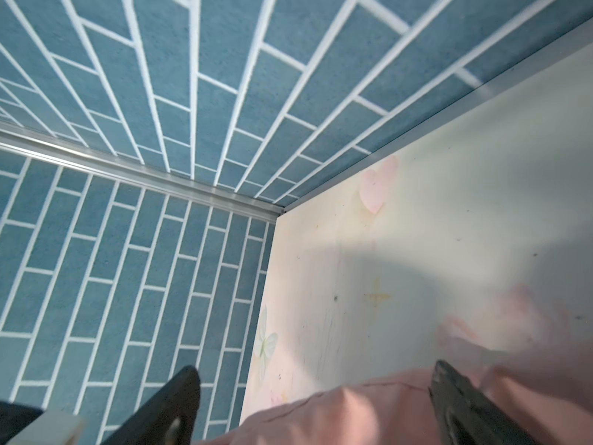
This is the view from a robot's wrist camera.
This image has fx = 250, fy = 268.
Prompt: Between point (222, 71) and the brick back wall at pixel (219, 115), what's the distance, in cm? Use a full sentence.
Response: The segment joining point (222, 71) and the brick back wall at pixel (219, 115) has a length of 6 centimeters.

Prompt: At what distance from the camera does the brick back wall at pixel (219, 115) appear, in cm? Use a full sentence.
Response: From where the picture was taken, the brick back wall at pixel (219, 115) is about 26 centimeters away.

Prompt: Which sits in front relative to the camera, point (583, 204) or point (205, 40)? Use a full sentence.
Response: Of point (583, 204) and point (205, 40), nearest the camera position is point (583, 204).

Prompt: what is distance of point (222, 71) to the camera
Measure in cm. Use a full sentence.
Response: From where the picture was taken, point (222, 71) is about 20 centimeters away.

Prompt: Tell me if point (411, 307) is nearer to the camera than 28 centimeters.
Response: Yes.

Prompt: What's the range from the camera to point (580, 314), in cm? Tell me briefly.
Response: Point (580, 314) has a depth from the camera of 9 centimeters.

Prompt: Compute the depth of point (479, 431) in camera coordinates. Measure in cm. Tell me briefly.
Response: Measured from the camera, point (479, 431) is 6 centimeters away.

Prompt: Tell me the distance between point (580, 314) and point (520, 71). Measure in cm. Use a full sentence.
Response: Measured in 3D, the distance from point (580, 314) to point (520, 71) is 13 centimeters.

